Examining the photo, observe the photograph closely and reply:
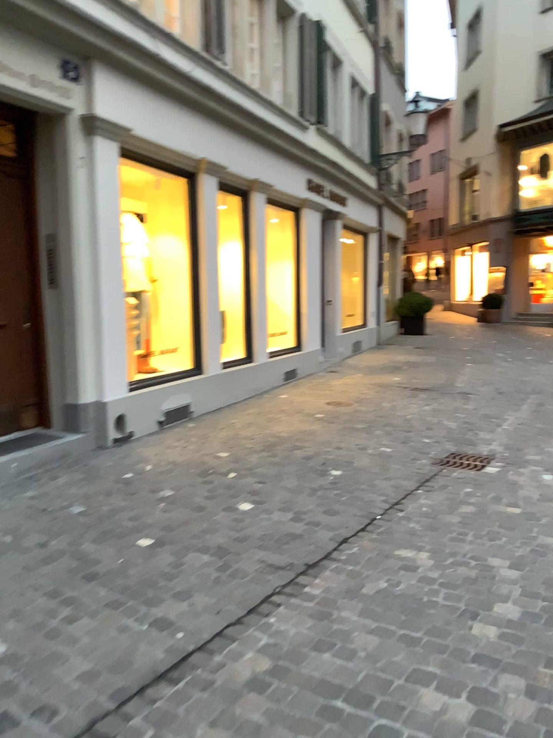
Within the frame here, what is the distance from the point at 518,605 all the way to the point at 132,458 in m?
3.17

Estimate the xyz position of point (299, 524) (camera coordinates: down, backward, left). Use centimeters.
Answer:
(97, -359, -14)

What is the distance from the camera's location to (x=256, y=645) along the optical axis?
237cm

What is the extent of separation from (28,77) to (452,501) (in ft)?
13.5

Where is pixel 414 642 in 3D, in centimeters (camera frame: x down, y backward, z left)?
(109, -234, -54)

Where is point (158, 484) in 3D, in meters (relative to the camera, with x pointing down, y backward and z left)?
(0.87, -4.26, 0.82)

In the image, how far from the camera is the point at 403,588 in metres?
2.79

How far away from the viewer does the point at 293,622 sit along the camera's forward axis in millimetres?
2533

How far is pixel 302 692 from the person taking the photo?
2080 mm

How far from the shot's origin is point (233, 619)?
2.57 m

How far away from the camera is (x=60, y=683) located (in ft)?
7.07

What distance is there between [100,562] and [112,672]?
2.99 ft

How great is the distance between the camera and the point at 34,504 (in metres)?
3.86

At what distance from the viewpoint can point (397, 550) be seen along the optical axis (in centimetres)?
320

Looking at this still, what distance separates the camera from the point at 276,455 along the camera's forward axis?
4.99 metres

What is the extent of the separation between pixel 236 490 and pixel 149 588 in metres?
1.39
